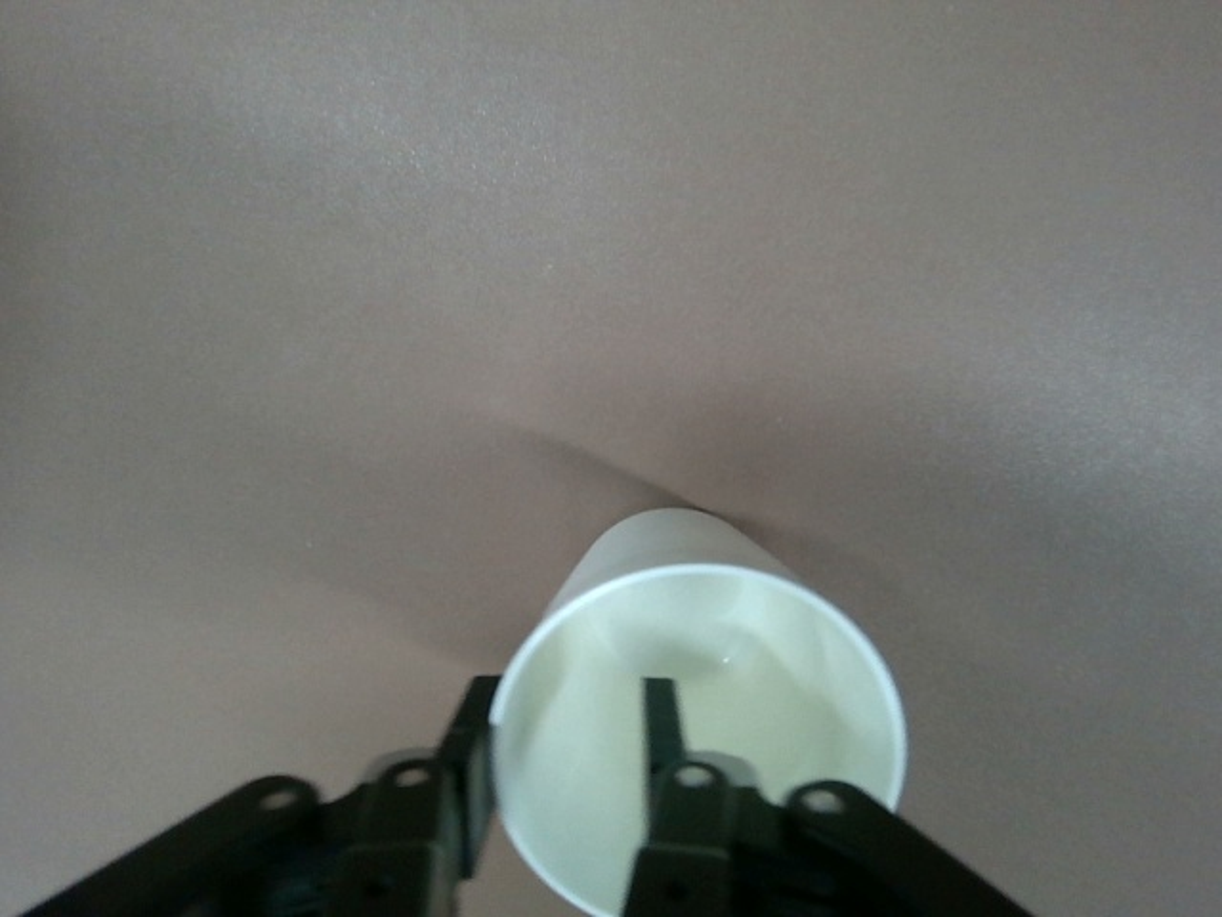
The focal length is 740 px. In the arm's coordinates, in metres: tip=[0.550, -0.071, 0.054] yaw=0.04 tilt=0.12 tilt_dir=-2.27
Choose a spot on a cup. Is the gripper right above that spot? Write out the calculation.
Cup: at (762, 650)
Going straight down, the gripper lands at: (579, 713)
Offset right in the picture ≈ 0.047 m
Offset up in the picture ≈ 0.004 m
Picture right, in the arm's axes = (cos(yaw), sin(yaw)) = (cos(0.04), sin(0.04)) = (0.999, 0.040)
Picture up, in the arm's axes = (-sin(yaw), cos(yaw)) = (-0.040, 0.999)
Move = offset right · picture right + offset up · picture up = 0.047 · (0.999, 0.040) + 0.004 · (-0.040, 0.999) = (0.047, 0.006) m
New position = tip + move = (0.550, -0.071) + (0.047, 0.006) = (0.597, -0.065) m
Distance to move = √(0.047² + 0.006²) = 0.047 m
Lined up (within 0.02 m)? 0.047 ≥ 0.02, so no
